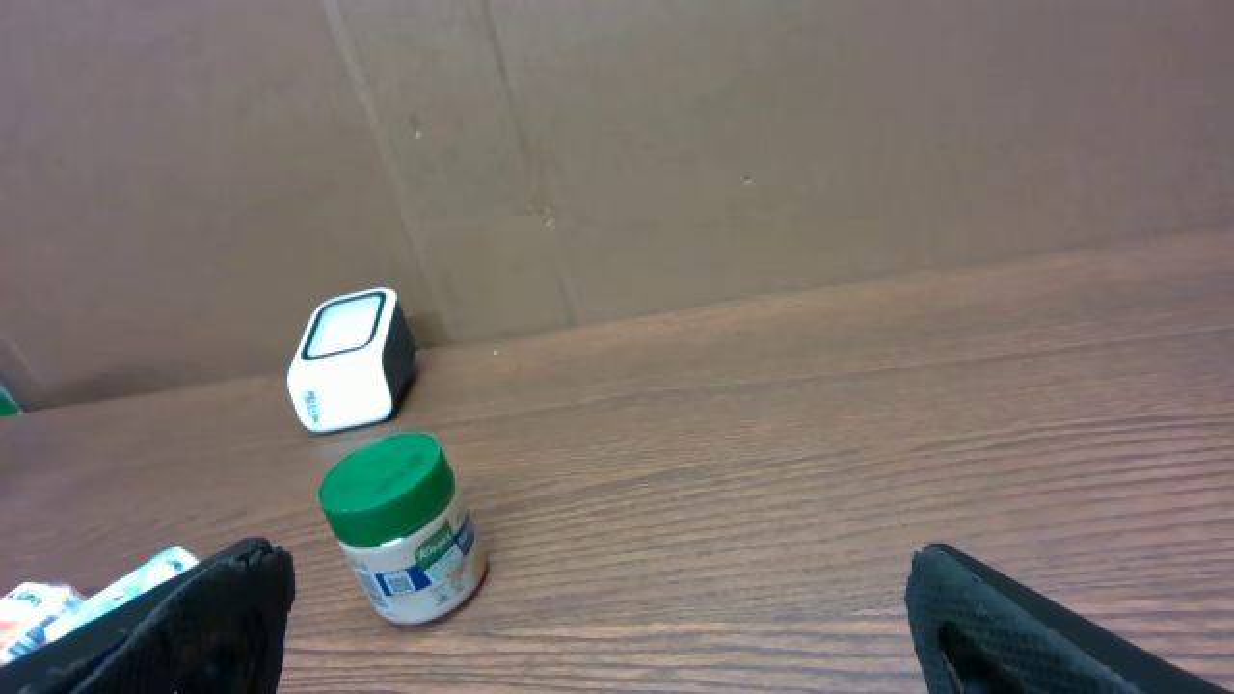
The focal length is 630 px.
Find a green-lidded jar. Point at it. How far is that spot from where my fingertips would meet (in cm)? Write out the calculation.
Where the fingertips would meet: at (610, 574), depth ~ 9.5 cm
Green-lidded jar: at (392, 500), depth ~ 30.2 cm
Ahead = object depth - fingertip depth = 30.2 - 9.5 = 20.7 cm
Right of the fingertips ~ -10.6 cm
Down from the fingertips ~ 4.1 cm
Total distance = sqrt(ahead**2 + right**2 + down**2) = sqrt(20.7**2 + (-10.6)**2 + 4.1**2) = 23.6 cm
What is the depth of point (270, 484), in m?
0.509
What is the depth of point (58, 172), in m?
0.671
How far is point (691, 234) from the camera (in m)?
0.599
